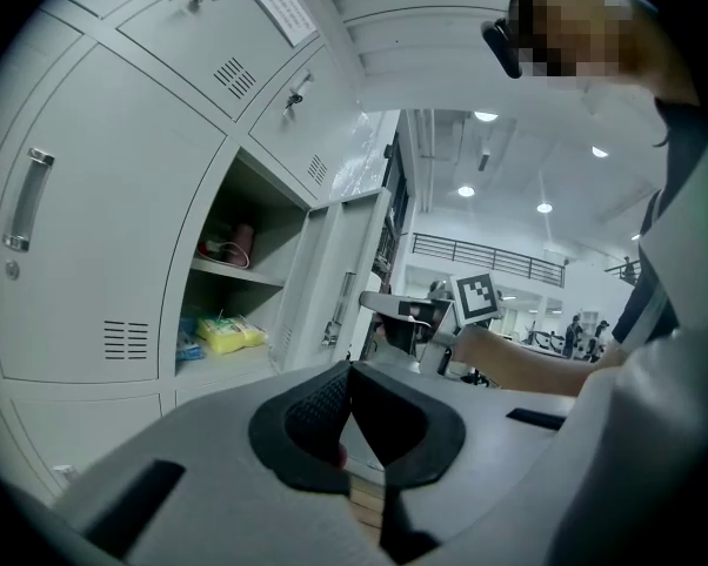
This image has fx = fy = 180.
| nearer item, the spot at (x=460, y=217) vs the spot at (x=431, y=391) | The spot at (x=431, y=391). |
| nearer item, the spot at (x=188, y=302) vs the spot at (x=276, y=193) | The spot at (x=276, y=193). |
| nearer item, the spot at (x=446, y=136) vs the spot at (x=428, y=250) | The spot at (x=446, y=136). |
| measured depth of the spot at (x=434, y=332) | 21 cm. |
